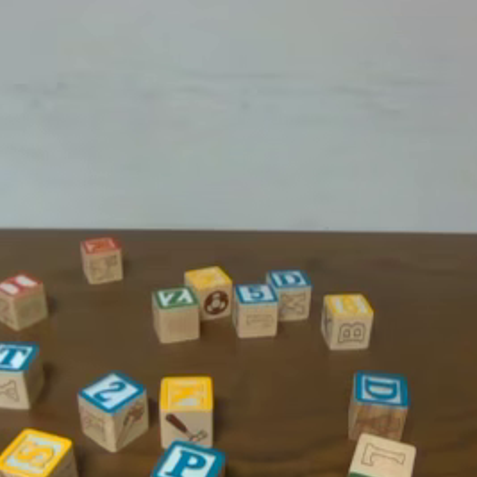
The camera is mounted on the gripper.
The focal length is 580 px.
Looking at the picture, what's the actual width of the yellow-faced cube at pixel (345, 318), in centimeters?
3.6 centimeters.
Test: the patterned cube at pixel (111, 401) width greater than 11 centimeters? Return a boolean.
False
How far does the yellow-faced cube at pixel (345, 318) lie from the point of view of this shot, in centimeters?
42.5 centimeters.
